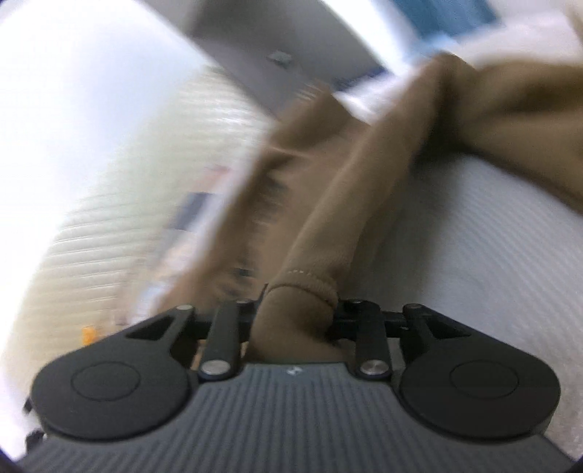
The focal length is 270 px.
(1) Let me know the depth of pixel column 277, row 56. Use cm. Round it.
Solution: Around 136 cm.
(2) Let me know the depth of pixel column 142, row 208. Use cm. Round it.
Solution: Around 98 cm.
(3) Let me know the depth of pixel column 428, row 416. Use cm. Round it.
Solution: Around 4 cm.
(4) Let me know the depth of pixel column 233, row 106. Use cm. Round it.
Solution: Around 120 cm.
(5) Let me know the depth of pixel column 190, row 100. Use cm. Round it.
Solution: Around 111 cm.
